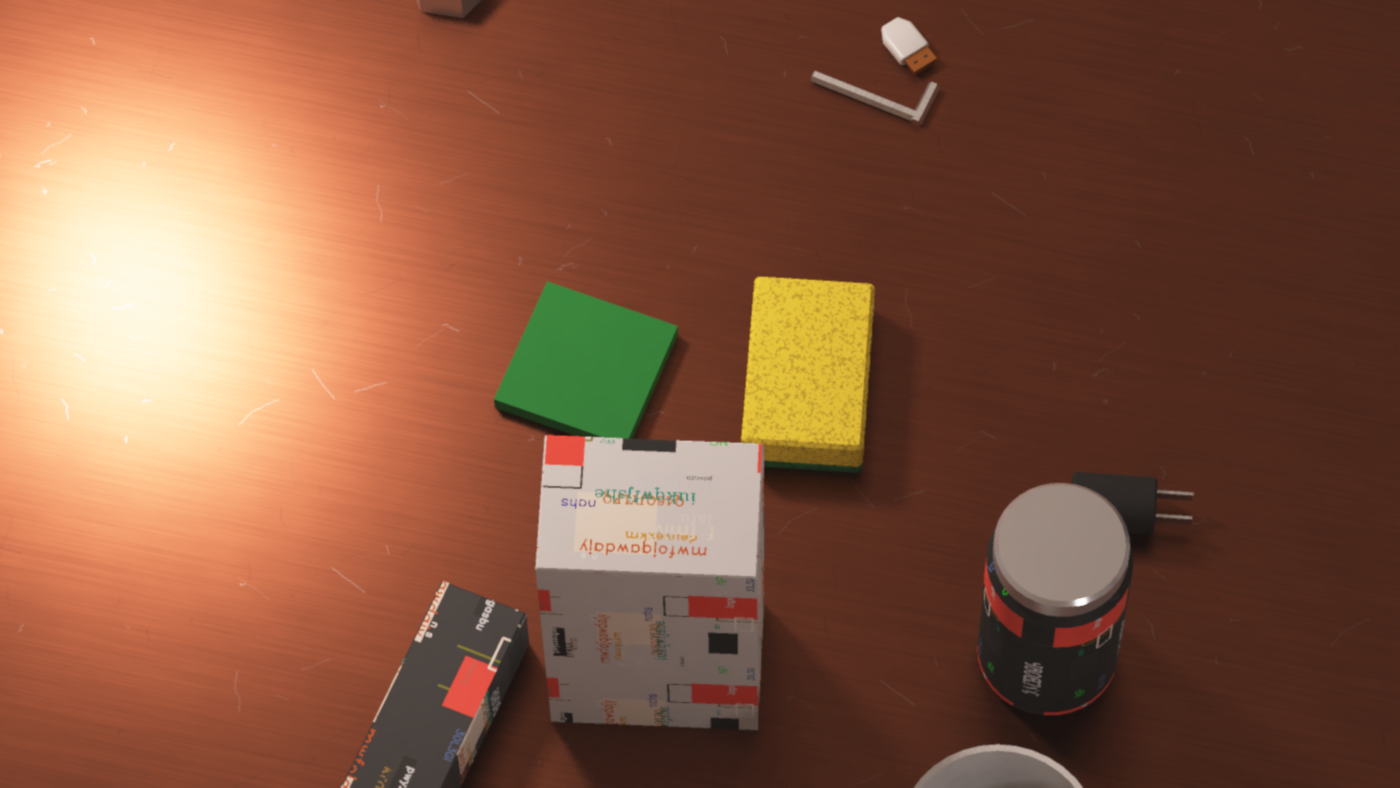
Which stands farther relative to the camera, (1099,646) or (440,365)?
(440,365)

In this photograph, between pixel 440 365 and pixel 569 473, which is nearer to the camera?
pixel 569 473

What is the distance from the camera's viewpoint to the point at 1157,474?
2384 mm

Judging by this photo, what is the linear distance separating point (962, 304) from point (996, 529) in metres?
0.222

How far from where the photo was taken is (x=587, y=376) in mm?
2400

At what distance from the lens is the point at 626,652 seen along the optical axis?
2.250 m

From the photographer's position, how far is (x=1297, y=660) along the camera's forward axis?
2340 millimetres

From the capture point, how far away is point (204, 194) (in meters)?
2.458

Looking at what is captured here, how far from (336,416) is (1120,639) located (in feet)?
1.325

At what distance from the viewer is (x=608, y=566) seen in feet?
7.118

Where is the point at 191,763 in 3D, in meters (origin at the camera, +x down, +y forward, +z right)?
(0.175, 2.324, -0.241)

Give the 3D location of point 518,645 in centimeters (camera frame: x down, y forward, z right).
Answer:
(11.9, 232.6, -8.6)

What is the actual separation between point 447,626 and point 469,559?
6.4 centimetres

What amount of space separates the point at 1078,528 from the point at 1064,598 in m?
0.036

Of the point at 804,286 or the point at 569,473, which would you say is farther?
the point at 804,286

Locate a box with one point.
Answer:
(652, 581)

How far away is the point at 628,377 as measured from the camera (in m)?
2.400

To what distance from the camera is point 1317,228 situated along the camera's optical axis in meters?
2.442

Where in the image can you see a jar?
[1054, 599]
